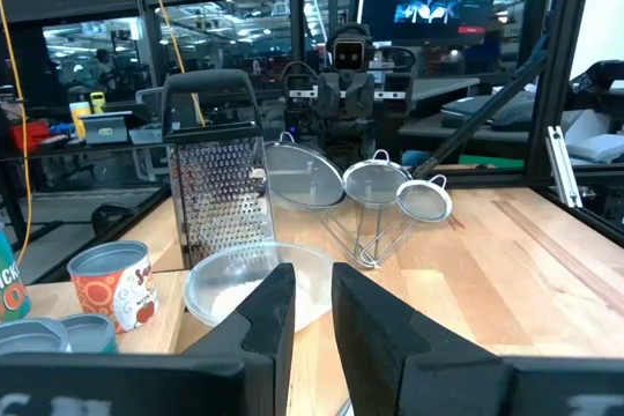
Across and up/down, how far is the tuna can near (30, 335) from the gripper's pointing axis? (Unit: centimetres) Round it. It's 14 cm to the left and 7 cm down.
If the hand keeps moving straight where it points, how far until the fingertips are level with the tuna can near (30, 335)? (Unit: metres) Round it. 0.06 m along the approach axis.
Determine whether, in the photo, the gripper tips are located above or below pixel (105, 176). The gripper tips appear below pixel (105, 176) in the photo.
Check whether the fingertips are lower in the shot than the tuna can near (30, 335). No.
